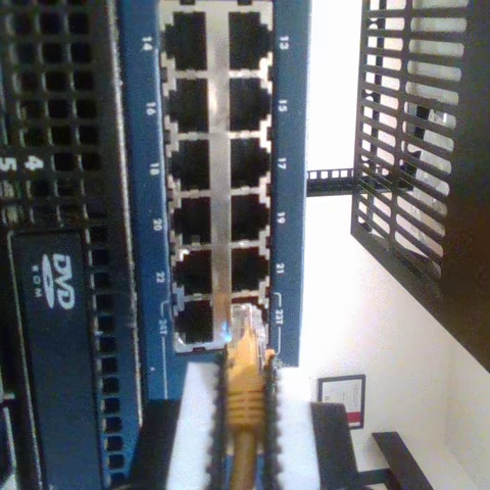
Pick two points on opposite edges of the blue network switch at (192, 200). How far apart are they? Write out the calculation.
Actual size ≈ 4.3 cm
Edge pixels: (132, 200), (303, 200)
Size in pixels = 303 - 132 = 171 px
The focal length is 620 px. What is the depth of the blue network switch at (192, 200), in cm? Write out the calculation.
Distance from the camera = focal length * actual size / size in pixels = 620 * 4.3 / 171 = 15.6 cm
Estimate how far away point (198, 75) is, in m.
0.144
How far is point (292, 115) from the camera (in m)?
0.151
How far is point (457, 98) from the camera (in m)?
0.391
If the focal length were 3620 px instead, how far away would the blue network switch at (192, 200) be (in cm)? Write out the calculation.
Distance from the camera = focal length * actual size / size in pixels = 3620 * 4.3 / 171 = 91.0 cm
